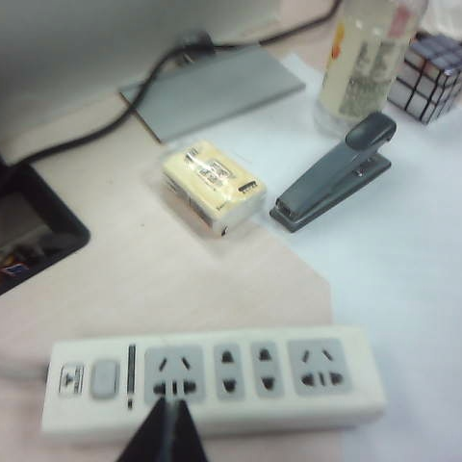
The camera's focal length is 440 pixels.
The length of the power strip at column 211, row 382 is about 8 inches.
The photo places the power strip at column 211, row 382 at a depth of 10 inches.
